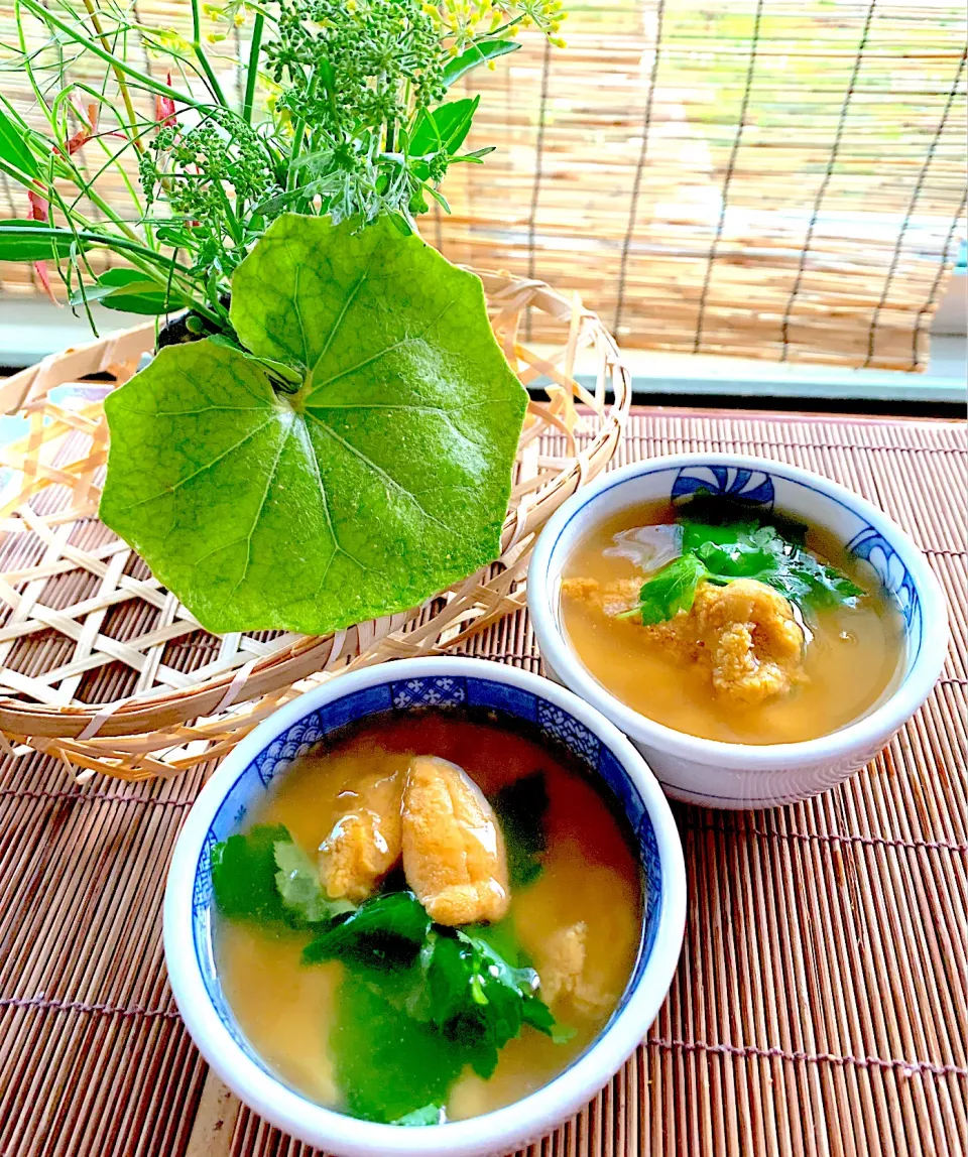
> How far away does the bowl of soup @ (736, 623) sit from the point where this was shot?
35.9 centimeters.
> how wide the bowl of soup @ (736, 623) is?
12.1 centimeters.
